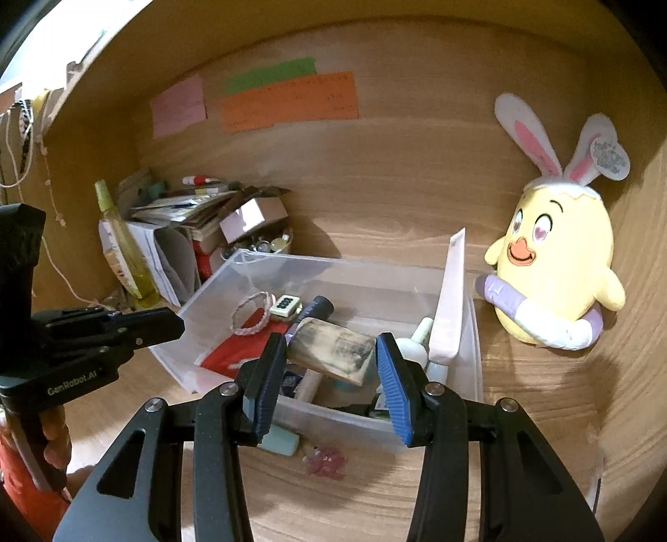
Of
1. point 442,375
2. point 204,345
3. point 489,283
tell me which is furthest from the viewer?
point 204,345

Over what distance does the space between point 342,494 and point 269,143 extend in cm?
41.3

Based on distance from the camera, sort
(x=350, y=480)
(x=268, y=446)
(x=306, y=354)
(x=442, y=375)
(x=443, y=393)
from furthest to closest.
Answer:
(x=442, y=375), (x=268, y=446), (x=350, y=480), (x=306, y=354), (x=443, y=393)

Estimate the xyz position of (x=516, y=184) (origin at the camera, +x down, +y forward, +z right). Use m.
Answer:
(-0.120, 0.251, 0.241)

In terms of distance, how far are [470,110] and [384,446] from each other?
13.88 inches

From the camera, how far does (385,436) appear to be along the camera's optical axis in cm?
14.2

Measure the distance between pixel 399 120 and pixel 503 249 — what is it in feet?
0.638

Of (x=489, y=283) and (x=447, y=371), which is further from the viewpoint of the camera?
(x=489, y=283)

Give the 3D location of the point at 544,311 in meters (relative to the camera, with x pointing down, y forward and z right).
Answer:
(0.029, 0.163, 0.186)

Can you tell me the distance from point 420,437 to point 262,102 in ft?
1.279

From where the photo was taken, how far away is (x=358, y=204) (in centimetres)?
34.6

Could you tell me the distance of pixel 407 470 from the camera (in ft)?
0.509

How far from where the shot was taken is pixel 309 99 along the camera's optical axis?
27.5cm

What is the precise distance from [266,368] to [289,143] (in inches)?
12.64

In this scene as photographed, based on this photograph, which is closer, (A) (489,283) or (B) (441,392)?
(B) (441,392)

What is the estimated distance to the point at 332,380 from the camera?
0.729 ft

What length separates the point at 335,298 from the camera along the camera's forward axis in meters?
0.297

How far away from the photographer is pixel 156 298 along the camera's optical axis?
363mm

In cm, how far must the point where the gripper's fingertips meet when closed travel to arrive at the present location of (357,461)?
11.9

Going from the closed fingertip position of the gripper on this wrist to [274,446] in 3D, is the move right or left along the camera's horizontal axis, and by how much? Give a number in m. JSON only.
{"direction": "left", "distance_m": 0.045}

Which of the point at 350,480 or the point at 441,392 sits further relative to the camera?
the point at 350,480

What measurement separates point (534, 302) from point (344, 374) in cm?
18.7

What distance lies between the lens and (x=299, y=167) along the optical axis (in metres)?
0.339

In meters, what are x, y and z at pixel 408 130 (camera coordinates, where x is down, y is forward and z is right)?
(-0.179, 0.266, 0.097)

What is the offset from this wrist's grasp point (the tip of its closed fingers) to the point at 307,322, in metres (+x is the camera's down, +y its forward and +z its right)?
(-0.014, 0.000, -0.012)

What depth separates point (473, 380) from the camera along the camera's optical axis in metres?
0.141

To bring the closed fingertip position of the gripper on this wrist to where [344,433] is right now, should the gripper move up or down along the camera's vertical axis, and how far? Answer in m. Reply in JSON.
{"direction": "down", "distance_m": 0.072}
